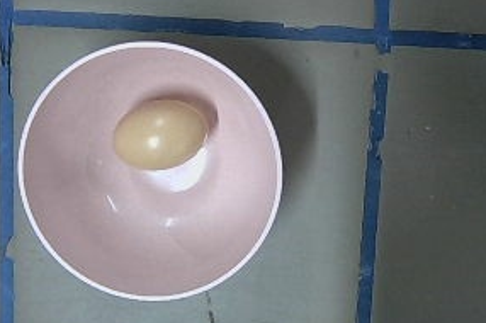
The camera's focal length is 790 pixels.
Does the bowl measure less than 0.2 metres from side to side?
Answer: Yes.
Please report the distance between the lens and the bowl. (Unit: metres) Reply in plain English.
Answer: Looks like 0.489 metres.
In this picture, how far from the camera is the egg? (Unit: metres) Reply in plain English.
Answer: 0.469 metres.
